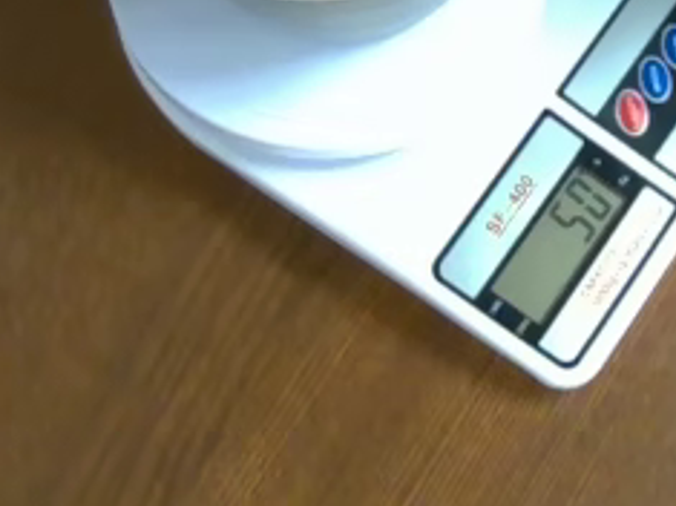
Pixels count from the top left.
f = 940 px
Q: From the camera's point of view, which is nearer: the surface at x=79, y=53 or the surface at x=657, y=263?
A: The surface at x=657, y=263
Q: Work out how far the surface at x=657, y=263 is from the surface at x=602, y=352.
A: Around 35 millimeters
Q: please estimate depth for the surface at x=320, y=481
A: Around 306 millimeters
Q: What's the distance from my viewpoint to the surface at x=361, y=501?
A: Around 302 millimeters
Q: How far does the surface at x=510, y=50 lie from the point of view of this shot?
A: Around 300 millimeters
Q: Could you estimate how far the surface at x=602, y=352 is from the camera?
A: Around 287 millimeters
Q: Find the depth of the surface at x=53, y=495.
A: Around 320 millimeters
